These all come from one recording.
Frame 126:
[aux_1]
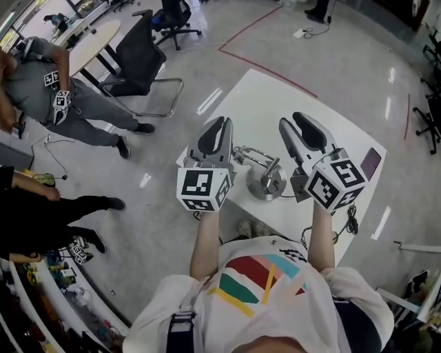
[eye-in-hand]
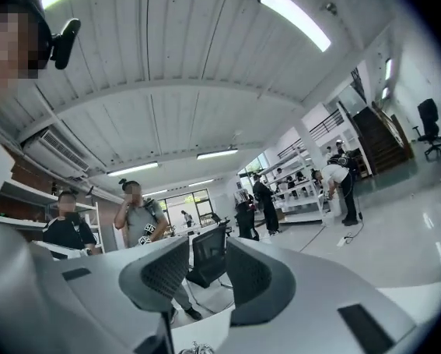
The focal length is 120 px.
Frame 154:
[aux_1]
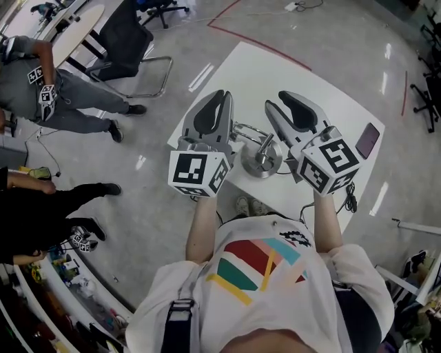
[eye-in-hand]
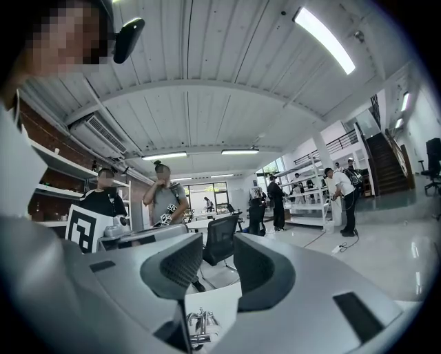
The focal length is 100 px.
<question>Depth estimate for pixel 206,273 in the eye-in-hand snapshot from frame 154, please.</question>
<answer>~1.39 m</answer>
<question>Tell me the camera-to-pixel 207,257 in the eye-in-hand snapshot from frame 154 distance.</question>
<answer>~1.20 m</answer>
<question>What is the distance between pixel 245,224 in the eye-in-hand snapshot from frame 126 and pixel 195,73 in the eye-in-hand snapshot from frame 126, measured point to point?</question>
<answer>~2.42 m</answer>
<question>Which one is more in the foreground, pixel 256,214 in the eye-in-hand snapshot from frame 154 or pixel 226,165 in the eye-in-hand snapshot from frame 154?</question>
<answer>Pixel 256,214 in the eye-in-hand snapshot from frame 154</answer>
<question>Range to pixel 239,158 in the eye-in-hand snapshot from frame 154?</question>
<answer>~3.97 m</answer>
